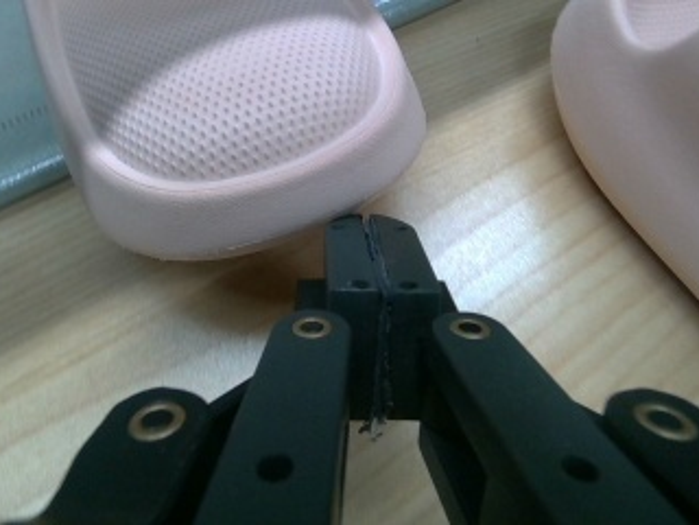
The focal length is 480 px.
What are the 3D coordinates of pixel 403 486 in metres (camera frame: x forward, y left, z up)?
(0.106, -0.012, -0.050)

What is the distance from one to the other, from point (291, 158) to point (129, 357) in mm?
65

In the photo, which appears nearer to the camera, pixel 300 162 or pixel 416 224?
pixel 300 162

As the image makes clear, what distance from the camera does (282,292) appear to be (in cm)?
12.7

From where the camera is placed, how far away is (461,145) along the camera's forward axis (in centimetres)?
15.2

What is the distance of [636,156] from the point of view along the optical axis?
124mm

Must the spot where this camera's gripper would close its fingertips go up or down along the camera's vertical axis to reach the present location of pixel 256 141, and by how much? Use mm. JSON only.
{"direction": "up", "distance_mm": 20}

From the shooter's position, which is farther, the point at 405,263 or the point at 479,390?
the point at 405,263

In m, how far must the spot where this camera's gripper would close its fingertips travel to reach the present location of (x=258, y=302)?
0.034

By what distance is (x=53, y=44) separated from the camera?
97 mm

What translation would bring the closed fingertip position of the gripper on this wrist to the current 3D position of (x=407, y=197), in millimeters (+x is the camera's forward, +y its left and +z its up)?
(34, -16, 15)

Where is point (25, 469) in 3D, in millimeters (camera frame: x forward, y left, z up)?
(105, 74, -47)

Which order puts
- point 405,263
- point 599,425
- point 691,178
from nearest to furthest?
point 599,425, point 405,263, point 691,178

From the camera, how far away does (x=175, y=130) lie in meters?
0.098

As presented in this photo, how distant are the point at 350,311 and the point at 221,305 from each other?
0.056m

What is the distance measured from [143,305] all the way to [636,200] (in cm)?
13.4

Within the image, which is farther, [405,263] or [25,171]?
[25,171]

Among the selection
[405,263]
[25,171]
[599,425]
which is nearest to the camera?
[599,425]

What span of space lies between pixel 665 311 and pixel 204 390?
0.122 meters

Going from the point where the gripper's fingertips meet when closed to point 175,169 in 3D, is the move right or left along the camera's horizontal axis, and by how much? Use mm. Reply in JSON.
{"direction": "left", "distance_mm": 37}

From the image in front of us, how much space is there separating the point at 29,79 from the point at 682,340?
21.4cm

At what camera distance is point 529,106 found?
0.161 metres

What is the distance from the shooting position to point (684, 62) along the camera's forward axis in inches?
4.39

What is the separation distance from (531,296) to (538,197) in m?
0.033

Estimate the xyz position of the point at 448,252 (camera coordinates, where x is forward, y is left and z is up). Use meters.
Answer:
(0.134, -0.028, 0.003)

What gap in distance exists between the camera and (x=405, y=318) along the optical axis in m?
0.081

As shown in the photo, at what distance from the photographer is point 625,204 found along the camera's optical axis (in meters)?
0.132
